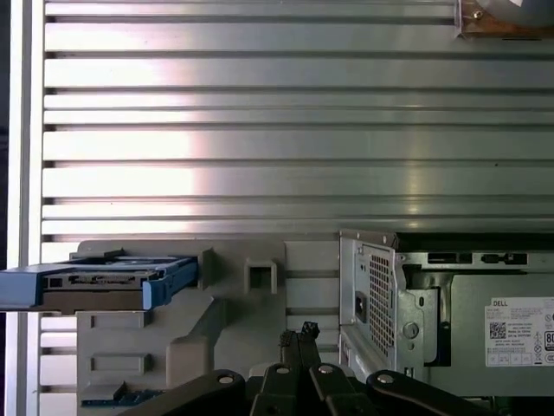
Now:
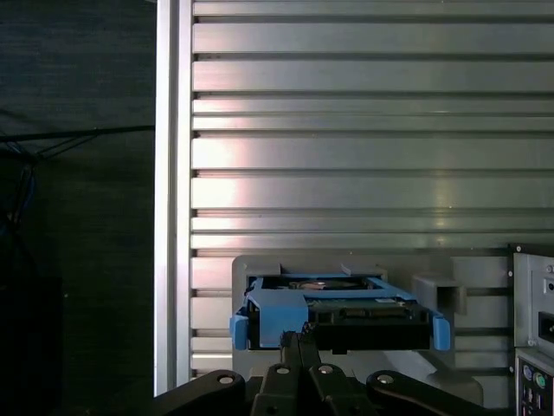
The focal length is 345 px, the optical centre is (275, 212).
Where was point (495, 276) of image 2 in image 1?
[329, 260]
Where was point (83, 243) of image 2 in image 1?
hidden
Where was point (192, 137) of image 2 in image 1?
[44, 130]
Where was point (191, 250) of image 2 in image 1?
[43, 236]
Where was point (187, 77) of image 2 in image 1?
[39, 74]
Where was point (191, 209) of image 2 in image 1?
[43, 197]
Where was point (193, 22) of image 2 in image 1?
[45, 22]
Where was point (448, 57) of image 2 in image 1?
[285, 55]
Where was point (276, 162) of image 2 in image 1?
[122, 153]
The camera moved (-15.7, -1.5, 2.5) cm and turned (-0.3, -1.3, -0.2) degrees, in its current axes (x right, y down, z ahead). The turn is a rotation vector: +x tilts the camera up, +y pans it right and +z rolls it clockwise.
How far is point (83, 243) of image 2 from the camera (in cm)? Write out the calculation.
In image 1: hidden, so can't triangulate
Depth ≈ 116.0 cm
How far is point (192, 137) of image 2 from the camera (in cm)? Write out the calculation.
In image 1: (44, 130)
Lens distortion: small
With the camera's turn undone = (44, 130) rotated by (0.3, 1.3, 0.2) degrees = (55, 129)
Parallax in x = 55 − 192 = -137 px
Pixels from centre = 55 − 275 = -220 px
Depth = (focal length × move right − pixels from centre × move ahead) ÷ parallax = (345 × (-15.7) − (-220) × 2.5) ÷ (-137) = (-5416.5 − (-550)) ÷ (-137) = -4866.5 ÷ (-137) = 35.5 cm
